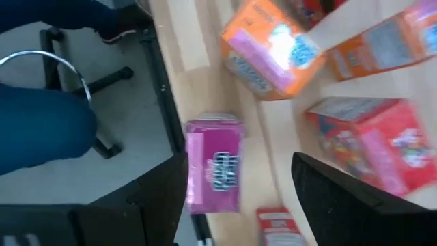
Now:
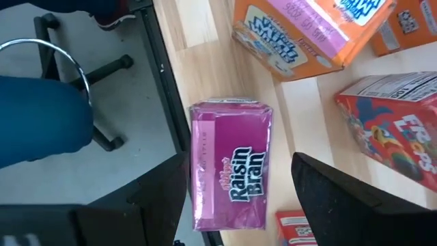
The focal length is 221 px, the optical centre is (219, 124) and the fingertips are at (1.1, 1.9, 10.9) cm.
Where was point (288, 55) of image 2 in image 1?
[260, 83]
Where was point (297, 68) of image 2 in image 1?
[268, 93]
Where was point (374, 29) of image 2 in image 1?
[314, 71]
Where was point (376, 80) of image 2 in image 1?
[333, 101]
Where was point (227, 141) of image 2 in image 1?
[211, 147]
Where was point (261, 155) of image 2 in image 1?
[236, 158]
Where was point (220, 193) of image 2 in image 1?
[205, 184]
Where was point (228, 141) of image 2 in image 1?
[212, 147]
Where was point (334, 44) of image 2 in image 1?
[284, 82]
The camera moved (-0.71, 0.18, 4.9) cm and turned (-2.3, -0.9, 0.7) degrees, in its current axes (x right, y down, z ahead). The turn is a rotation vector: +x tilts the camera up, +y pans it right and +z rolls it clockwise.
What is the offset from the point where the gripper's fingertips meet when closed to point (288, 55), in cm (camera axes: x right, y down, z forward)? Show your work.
Same point in image 1: (260, 83)
Lens distortion: small
Without the rotation = (260, 83) rotated by (2.3, 0.9, -0.7) degrees = (263, 73)
Parallax in x = 263 - 288 = -25 px
Pixels from centre = 263 - 219 = 44 px
Depth = (focal length · move right - pixels from centre · move ahead) / parallax = (221 · (-0.71) - 44 · 4.9) / (-25) = (-156.91 - 215.6) / (-25) = -372.51 / (-25) = 14.9 cm
Right of the camera = (x - centre x) · depth / focal length = (288 - 219) · 14.9 / 221 = 4.7 cm
Down from the camera = (y - centre y) · depth / focal length = (55 - 124) · 14.9 / 221 = -4.7 cm
Offset = (right, down, depth) - fingertips = (4.7, -4.7, 14.9) - (1.1, 1.9, 10.9) = (3.6, -6.6, 4.0) cm
Between the fingers? no
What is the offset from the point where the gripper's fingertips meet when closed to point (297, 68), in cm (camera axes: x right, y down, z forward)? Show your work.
Same point in image 1: (268, 93)
Lens distortion: small
Without the rotation = (268, 93) rotated by (2.3, 0.9, -0.7) degrees = (272, 83)
Parallax in x = 272 - 297 = -25 px
Pixels from centre = 272 - 219 = 53 px
Depth = (focal length · move right - pixels from centre · move ahead) / parallax = (221 · (-0.71) - 53 · 4.9) / (-25) = (-156.91 - 259.7) / (-25) = -416.61 / (-25) = 16.7 cm
Right of the camera = (x - centre x) · depth / focal length = (297 - 219) · 16.7 / 221 = 5.9 cm
Down from the camera = (y - centre y) · depth / focal length = (68 - 124) · 16.7 / 221 = -4.2 cm
Offset = (right, down, depth) - fingertips = (5.9, -4.2, 16.7) - (1.1, 1.9, 10.9) = (4.8, -6.1, 5.8) cm
Between the fingers? no
